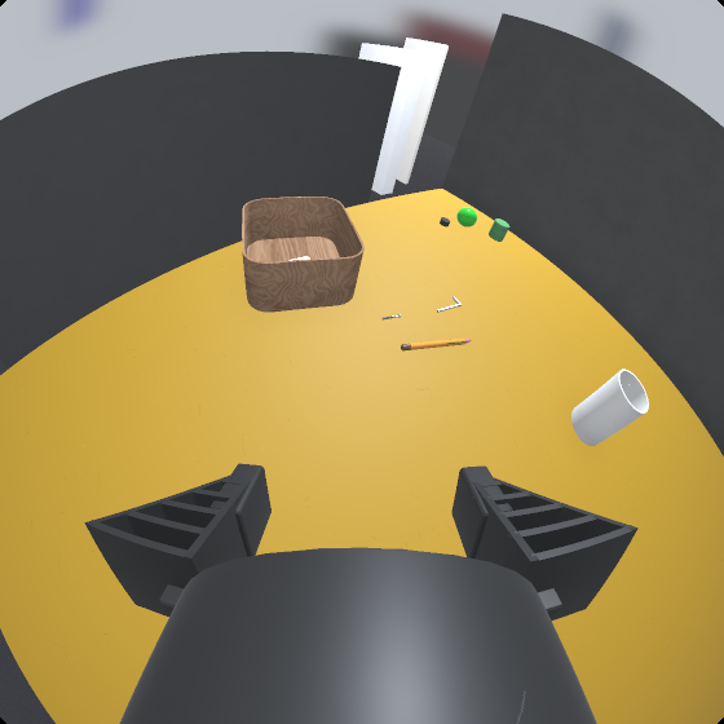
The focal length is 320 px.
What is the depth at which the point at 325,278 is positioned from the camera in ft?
1.18

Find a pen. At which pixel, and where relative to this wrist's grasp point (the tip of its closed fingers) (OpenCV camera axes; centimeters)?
(433, 344), offset (8.9, -6.5, 28.8)

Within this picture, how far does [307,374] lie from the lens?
33.6 centimetres

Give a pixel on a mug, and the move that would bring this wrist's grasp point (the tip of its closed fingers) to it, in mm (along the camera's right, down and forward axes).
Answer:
(610, 409), offset (304, 14, 202)

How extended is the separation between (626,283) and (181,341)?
0.84 m

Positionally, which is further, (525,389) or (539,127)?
(539,127)

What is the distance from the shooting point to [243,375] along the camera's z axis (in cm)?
32.0

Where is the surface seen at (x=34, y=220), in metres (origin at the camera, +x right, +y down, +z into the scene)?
(-0.581, -0.251, 0.298)

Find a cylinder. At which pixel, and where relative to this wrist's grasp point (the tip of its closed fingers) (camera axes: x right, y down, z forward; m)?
(498, 230), offset (0.293, -0.325, 0.498)

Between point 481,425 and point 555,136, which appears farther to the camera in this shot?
point 555,136

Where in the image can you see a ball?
[467, 217]

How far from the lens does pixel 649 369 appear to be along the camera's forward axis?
0.49 m

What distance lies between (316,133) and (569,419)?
0.80 meters

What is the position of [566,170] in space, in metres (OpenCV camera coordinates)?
(0.446, -0.417, 0.495)

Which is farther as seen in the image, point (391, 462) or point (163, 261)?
point (163, 261)

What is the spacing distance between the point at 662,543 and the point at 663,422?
251 mm

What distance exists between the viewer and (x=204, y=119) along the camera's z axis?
16.90 inches

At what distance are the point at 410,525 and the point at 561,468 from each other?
0.21 m

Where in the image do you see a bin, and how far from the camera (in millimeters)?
[296,238], 473 millimeters

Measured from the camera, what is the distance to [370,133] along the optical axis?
736 mm

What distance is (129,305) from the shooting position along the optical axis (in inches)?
13.49

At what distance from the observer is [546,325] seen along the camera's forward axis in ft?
1.56
